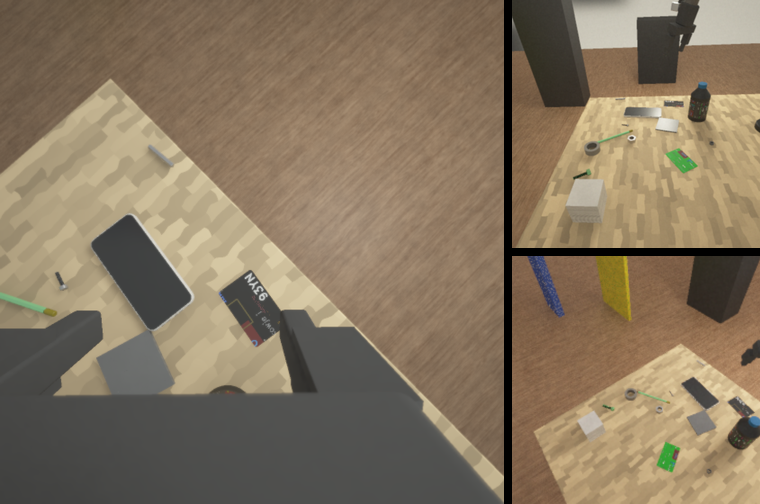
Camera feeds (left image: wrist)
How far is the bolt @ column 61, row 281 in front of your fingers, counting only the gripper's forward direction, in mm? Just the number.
226

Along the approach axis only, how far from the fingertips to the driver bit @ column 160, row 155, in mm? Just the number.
266

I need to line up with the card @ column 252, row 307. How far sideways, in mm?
right: 33

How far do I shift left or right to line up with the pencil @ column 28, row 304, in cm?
left: 26.5

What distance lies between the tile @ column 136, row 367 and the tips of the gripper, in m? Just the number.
0.265

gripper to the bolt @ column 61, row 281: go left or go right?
left

